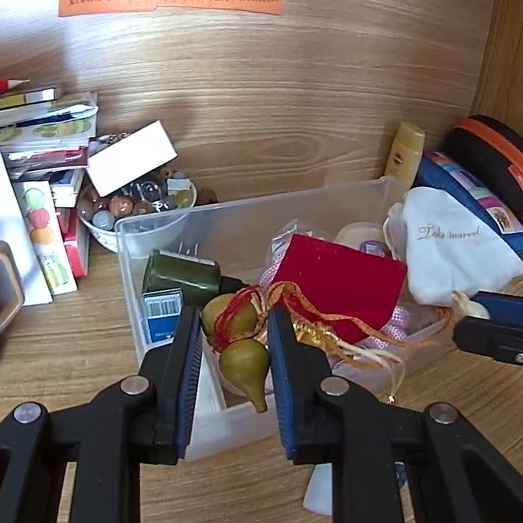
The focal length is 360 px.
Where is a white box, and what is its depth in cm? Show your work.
Position in the image: (131, 157)
Endpoints: (119, 139), (139, 178)
Size in pixels = √((139 − 119)² + (178 − 139)²) = 44 px
Physical size ≈ 3.5 cm
Depth = focal length × physical size ÷ size in pixels = 360 × 3.5 ÷ 44 = 28.6 cm
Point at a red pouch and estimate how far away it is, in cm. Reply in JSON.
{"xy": [345, 279], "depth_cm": 20.8}
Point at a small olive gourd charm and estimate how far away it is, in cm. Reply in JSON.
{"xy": [241, 354], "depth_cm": 10.7}
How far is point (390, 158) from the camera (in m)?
0.42
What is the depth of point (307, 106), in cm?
36.9
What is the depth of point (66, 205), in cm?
24.0
